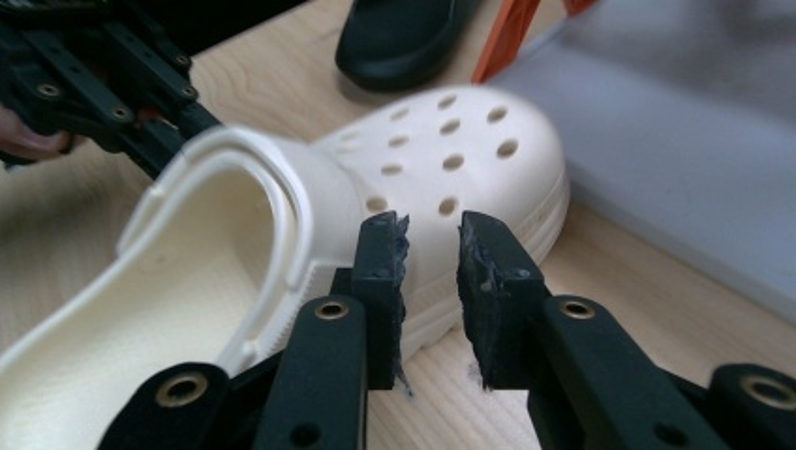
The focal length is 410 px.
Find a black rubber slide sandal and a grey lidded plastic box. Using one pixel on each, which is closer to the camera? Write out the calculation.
Black rubber slide sandal: at (404, 38), depth ≈ 28.6 cm
Grey lidded plastic box: at (676, 160), depth ≈ 21.0 cm
Depths: 21.0 < 28.6
Answer: grey lidded plastic box
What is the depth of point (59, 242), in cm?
25.3
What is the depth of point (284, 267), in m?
0.12
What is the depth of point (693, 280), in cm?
18.0
